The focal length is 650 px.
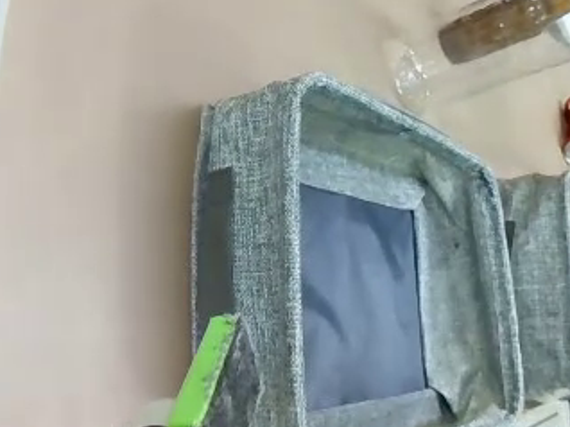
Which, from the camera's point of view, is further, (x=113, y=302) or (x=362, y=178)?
(x=362, y=178)

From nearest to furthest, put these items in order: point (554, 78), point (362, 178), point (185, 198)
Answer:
point (185, 198) < point (362, 178) < point (554, 78)

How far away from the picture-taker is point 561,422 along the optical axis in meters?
1.08

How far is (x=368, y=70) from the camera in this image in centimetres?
57.1

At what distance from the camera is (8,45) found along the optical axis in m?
0.31

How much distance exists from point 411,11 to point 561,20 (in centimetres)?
21.4

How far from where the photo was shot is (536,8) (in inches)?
19.40

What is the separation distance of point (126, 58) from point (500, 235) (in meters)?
0.34

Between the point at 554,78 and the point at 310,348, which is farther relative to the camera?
the point at 554,78

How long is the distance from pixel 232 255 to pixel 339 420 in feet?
0.52

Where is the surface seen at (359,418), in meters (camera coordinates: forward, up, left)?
(0.446, -0.147, -0.052)

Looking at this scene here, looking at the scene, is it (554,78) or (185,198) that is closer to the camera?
(185,198)

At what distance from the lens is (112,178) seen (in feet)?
1.15

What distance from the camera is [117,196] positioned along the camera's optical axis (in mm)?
350

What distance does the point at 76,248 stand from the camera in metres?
0.33

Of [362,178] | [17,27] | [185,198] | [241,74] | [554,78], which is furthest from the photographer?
[554,78]

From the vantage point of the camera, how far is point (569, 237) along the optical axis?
1.885ft

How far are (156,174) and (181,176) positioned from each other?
0.062ft

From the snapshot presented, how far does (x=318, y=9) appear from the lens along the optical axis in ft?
1.75

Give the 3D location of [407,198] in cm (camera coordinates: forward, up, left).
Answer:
(55.1, 1.2, -10.5)

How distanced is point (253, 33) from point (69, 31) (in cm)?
15.8

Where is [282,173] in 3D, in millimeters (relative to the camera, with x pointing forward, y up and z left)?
(329, 20, 1)

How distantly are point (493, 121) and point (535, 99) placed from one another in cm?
20.4
